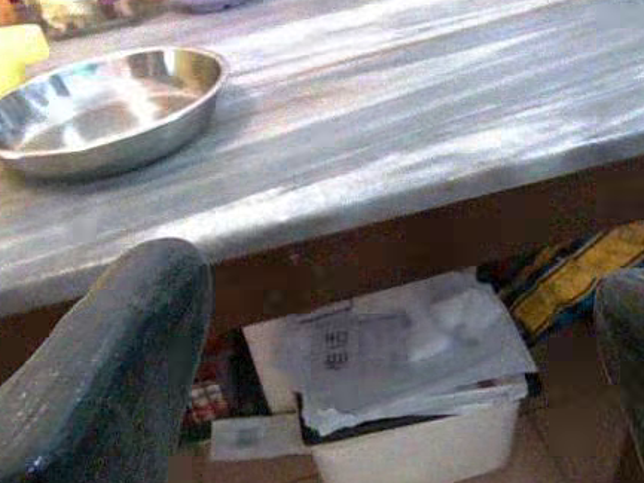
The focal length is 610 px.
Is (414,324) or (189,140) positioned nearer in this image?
(189,140)

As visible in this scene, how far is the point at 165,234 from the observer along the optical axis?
0.961ft

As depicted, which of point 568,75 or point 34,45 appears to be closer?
point 568,75

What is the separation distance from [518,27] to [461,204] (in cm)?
20.6

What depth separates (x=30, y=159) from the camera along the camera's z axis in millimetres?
319

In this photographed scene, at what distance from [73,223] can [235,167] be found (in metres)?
0.087

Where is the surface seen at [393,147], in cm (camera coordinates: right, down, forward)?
(3.9, -5.0, 32.3)

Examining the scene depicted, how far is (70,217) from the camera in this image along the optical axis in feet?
1.049

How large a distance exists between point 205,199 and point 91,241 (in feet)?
0.189

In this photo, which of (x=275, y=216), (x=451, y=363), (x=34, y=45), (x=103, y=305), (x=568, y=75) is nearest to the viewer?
(x=103, y=305)

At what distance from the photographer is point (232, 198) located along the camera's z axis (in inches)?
12.20

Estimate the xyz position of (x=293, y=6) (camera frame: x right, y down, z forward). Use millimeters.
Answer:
(-26, -218, 566)

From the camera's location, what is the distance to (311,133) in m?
0.353

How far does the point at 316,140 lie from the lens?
0.345 meters

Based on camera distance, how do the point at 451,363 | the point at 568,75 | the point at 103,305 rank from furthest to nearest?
the point at 451,363
the point at 568,75
the point at 103,305

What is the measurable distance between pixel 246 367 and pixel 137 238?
0.723 m

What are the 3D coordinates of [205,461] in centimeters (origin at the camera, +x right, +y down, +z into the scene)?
(-18.7, 35.7, 99.9)

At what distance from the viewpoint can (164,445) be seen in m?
0.083

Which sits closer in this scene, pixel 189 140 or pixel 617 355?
pixel 617 355

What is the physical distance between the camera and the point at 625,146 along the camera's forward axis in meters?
0.299

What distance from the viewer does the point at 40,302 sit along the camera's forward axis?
11.07 inches

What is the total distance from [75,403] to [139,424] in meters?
0.012
